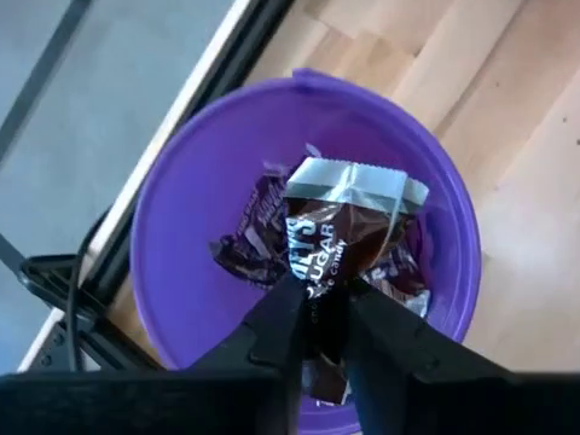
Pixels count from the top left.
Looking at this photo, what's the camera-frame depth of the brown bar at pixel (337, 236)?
9.2 centimetres
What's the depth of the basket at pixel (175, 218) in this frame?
19.5 centimetres
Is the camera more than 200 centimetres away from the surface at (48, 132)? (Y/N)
N
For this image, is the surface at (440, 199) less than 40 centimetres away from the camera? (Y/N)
Y
